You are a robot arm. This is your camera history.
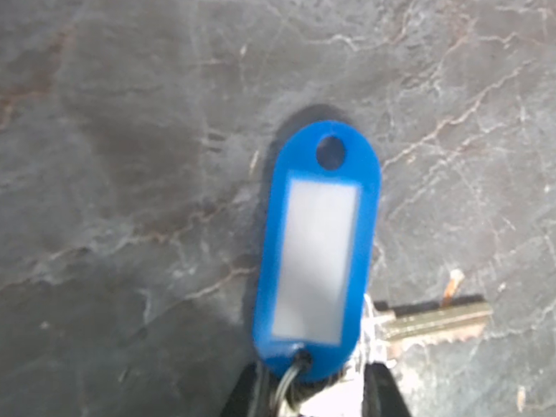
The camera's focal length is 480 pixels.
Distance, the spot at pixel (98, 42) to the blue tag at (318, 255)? 2 inches.
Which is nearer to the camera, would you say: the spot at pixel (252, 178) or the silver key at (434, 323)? The spot at pixel (252, 178).
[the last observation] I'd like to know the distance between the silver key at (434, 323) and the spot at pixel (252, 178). 2 inches.
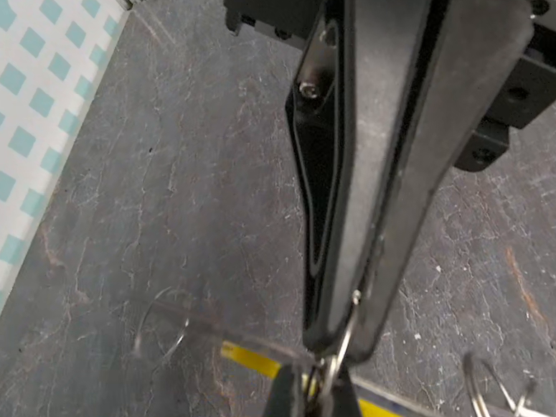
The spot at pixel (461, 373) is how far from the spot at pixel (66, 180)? 20 inches.
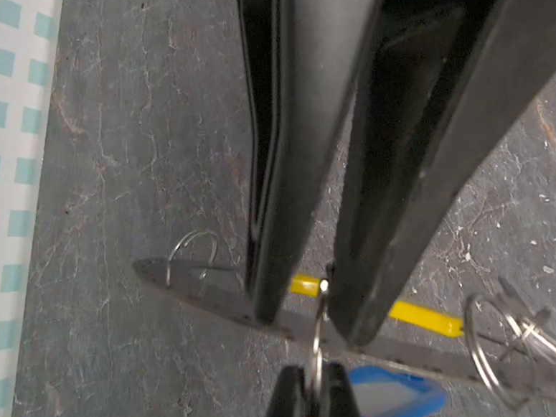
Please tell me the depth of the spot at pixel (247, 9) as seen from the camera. 4 inches.
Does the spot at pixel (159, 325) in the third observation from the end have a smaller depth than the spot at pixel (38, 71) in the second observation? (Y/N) Y.
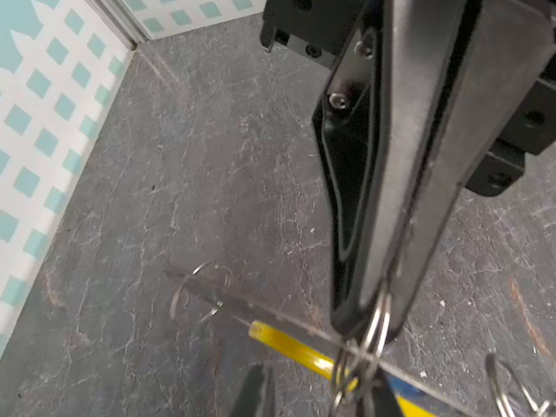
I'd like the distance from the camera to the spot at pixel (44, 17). 27 inches.
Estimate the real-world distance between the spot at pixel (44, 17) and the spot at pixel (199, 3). 9 inches.
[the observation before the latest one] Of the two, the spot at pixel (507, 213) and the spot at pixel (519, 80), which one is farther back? The spot at pixel (507, 213).
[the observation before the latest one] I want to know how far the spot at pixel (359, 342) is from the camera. 4 inches.
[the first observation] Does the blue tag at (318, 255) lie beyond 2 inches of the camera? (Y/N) Y.
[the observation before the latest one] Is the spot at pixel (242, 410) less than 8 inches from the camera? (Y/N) N.
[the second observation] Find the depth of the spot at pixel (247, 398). 17 inches.
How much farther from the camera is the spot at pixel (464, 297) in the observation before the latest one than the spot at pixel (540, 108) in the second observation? 9 inches.
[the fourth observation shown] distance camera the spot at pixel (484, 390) 14 inches.
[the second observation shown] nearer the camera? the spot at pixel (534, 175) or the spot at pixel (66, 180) The spot at pixel (534, 175).
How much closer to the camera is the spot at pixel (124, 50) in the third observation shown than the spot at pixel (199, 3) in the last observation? 8 inches.
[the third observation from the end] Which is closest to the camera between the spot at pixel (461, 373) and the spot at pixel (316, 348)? The spot at pixel (316, 348).
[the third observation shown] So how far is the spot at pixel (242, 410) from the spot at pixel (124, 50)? 15 inches.
